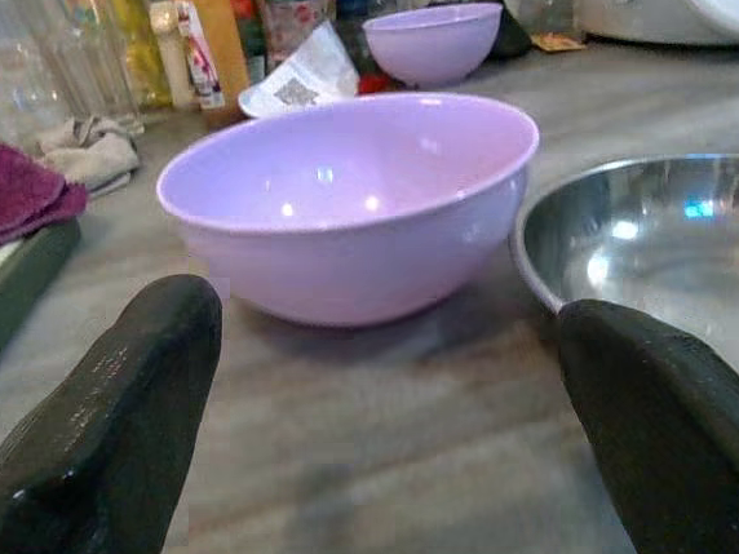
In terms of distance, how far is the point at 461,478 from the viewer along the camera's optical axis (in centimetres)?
14.4

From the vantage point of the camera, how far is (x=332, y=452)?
156 millimetres

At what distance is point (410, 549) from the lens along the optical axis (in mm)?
128

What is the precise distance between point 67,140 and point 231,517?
38.2 cm

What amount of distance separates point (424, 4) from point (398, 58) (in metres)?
0.162

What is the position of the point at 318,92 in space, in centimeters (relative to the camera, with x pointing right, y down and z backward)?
(-5.2, -18.8, -52.6)

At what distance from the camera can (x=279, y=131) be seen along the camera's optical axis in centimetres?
25.2

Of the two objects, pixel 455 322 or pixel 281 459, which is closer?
pixel 281 459

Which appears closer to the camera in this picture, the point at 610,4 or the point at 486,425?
the point at 486,425

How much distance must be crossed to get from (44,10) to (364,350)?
500 mm

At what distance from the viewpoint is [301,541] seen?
0.436ft

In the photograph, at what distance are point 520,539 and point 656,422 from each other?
0.233ft

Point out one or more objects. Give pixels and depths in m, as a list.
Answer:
- lilac bowl (355, 205): 0.250 m

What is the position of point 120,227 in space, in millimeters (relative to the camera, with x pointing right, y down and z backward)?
(-159, -32, -329)

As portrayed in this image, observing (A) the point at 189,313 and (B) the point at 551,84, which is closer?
(A) the point at 189,313

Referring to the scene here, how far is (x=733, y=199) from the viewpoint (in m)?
0.215

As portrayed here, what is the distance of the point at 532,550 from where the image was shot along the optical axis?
0.125m

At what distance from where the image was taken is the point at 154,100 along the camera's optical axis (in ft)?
1.946
